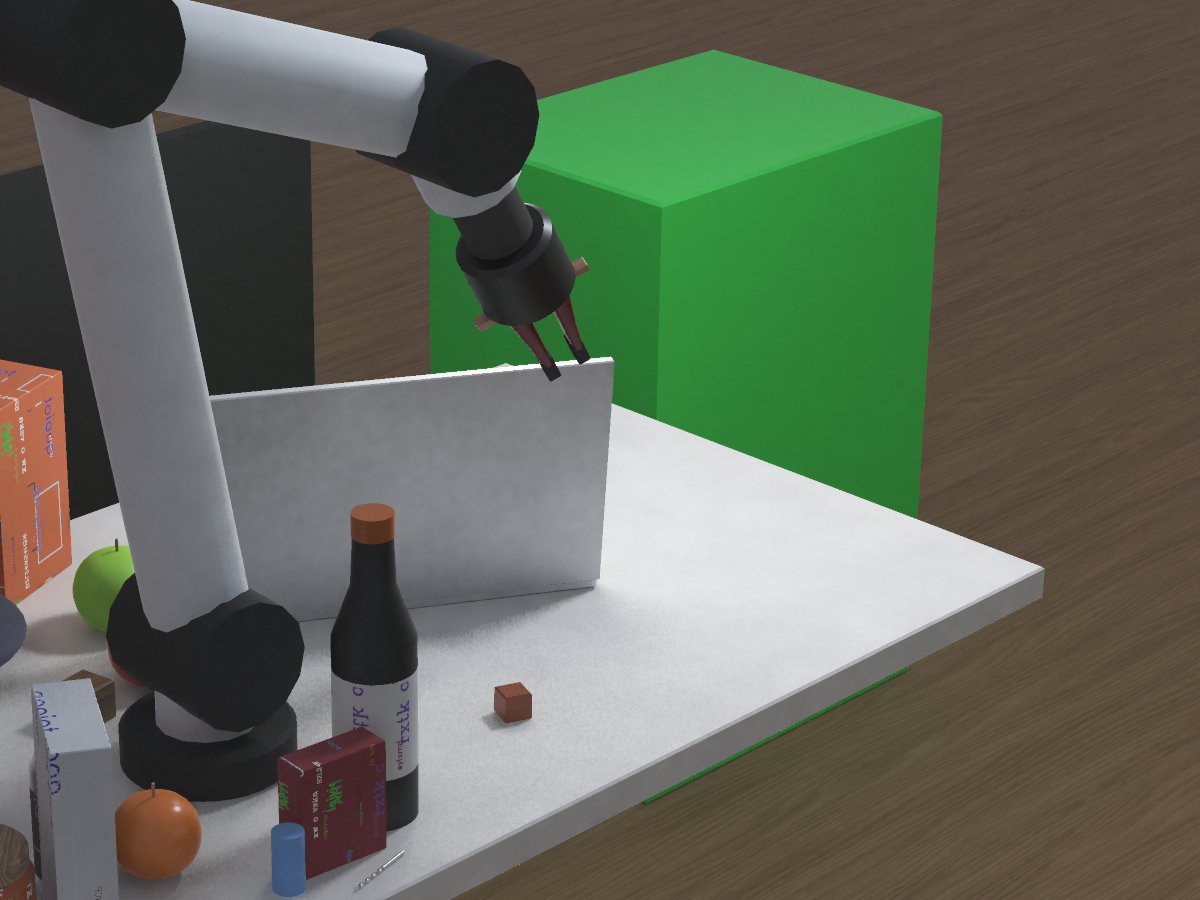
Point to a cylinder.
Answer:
(288, 859)

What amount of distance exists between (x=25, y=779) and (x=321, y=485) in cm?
33.7

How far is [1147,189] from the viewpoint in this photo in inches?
218.08

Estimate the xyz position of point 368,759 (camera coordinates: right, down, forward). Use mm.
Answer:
(-157, 210, 2169)

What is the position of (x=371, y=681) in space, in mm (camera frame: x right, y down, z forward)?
(-156, 158, 2181)

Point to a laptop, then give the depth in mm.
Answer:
(446,474), 2494 mm

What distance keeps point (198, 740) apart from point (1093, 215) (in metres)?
3.38

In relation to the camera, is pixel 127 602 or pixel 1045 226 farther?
pixel 1045 226

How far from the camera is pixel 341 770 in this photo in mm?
2156

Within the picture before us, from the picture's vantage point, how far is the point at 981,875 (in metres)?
3.41

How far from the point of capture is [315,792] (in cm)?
214.6

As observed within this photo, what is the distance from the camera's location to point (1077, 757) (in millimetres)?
3657

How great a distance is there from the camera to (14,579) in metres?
2.54

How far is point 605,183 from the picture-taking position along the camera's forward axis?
3.32 m

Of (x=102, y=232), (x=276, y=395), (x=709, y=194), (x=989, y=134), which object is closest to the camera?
(x=102, y=232)

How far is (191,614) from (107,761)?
254 mm

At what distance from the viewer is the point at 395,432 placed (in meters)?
2.46

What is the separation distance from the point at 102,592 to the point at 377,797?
38.4 centimetres

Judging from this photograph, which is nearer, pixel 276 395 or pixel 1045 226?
pixel 276 395
